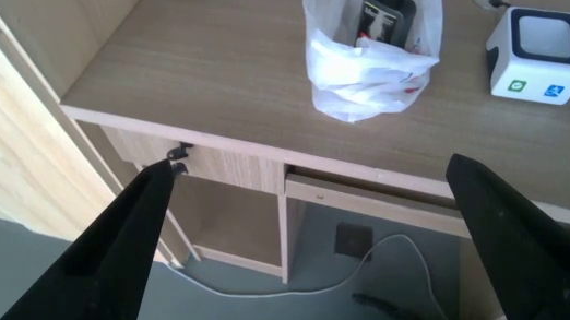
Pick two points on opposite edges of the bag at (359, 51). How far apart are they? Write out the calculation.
True span ≈ 15.4 cm
Edges: (306, 51), (439, 51)
Span in pixels = 439 − 306 = 133 px
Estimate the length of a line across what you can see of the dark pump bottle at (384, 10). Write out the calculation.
True span ≈ 6.0 cm
Edges: (363, 6), (414, 16)
Span in pixels = √((414 − 363)² + (16 − 6)²) = 52 px
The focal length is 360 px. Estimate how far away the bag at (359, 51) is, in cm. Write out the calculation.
Distance = focal length × true span ÷ span in pixels = 360 × 15.4 ÷ 133 = 41.7 cm
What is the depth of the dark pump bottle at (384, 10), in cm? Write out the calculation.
Distance = focal length × true span ÷ span in pixels = 360 × 6.0 ÷ 52 = 41.5 cm
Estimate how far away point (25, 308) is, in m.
0.07
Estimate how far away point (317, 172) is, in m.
0.49
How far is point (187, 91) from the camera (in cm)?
47.0
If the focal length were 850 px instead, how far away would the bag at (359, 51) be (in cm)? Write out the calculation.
Distance = focal length × true span ÷ span in pixels = 850 × 15.4 ÷ 133 = 98.4 cm
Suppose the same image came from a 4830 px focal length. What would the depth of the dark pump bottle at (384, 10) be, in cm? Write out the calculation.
Distance = focal length × true span ÷ span in pixels = 4830 × 6.0 ÷ 52 = 557.3 cm
